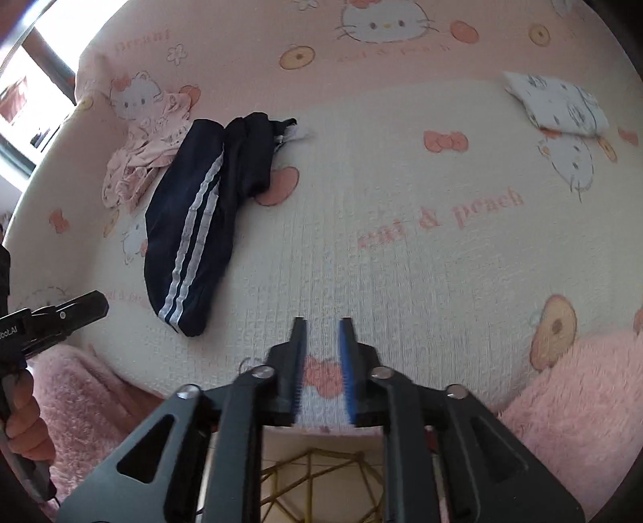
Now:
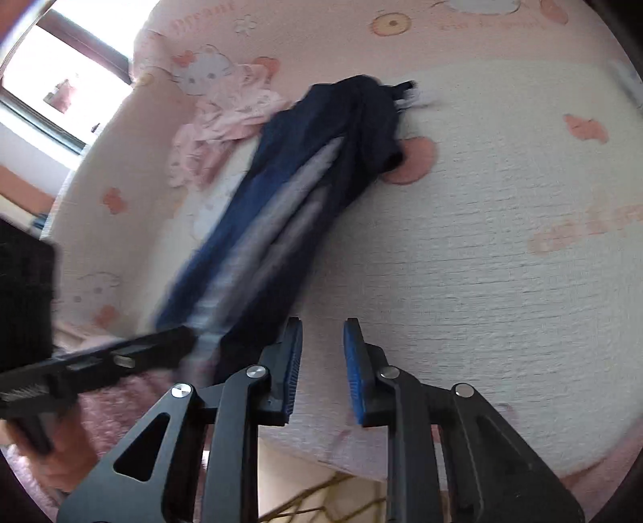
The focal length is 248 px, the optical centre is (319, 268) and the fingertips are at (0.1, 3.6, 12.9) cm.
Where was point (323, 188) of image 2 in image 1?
[212, 209]
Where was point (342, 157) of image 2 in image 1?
[225, 185]
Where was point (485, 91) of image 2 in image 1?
[353, 122]
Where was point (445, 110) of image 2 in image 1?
[316, 142]
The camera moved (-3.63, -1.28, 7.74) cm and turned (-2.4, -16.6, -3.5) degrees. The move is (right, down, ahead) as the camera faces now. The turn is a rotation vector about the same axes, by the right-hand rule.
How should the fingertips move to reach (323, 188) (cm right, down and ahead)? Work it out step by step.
Same point in image 1: (212, 209)
Lens distortion: too large to triangulate
Estimated depth ~ 15.4 cm
Right of the camera ~ 0.3 cm
Down from the camera ~ -5.2 cm
Offset = (right, down, depth) - fingertips = (0.3, -5.2, 15.4) - (0.1, 3.6, 12.9) = (0.2, -8.8, 2.5) cm
Between the fingers? no
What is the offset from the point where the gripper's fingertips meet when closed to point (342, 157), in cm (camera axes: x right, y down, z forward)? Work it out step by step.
Same point in image 1: (225, 185)
Lens distortion: too large to triangulate
Estimated depth ~ 16.4 cm
Right of the camera ~ 1.6 cm
Down from the camera ~ -7.9 cm
Offset = (right, down, depth) - fingertips = (1.6, -7.9, 16.4) - (0.1, 3.6, 12.9) = (1.5, -11.5, 3.5) cm
Between the fingers? no
